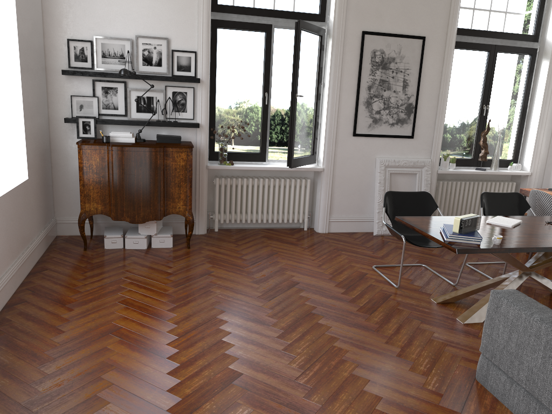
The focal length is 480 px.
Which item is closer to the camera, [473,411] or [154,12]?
[473,411]

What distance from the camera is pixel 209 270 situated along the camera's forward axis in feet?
16.3

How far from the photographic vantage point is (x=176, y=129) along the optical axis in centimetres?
586

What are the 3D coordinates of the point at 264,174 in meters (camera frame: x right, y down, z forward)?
(-0.15, -0.59, 6.64)

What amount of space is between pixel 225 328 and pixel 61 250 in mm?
2573

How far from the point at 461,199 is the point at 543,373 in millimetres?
4789

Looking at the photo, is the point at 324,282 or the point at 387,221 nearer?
the point at 324,282

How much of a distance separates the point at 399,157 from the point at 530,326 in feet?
13.6

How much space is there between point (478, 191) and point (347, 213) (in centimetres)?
214

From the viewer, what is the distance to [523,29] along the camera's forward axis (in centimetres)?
687

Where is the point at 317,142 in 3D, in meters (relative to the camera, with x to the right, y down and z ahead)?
(0.58, -1.03, 6.58)

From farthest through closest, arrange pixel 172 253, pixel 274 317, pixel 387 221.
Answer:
pixel 387 221 > pixel 172 253 > pixel 274 317

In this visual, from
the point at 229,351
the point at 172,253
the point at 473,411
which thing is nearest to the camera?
the point at 473,411

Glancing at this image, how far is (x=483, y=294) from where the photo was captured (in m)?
4.73

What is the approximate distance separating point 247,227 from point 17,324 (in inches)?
140

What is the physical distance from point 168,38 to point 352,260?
3369 millimetres

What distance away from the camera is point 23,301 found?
4032 millimetres

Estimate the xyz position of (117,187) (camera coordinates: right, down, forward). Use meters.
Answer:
(-1.73, -0.33, 5.20)

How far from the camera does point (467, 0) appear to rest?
21.6ft

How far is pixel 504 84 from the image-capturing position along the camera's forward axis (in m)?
7.01

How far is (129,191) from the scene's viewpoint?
17.2 ft

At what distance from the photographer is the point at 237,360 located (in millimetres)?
3298

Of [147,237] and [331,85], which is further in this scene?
[331,85]
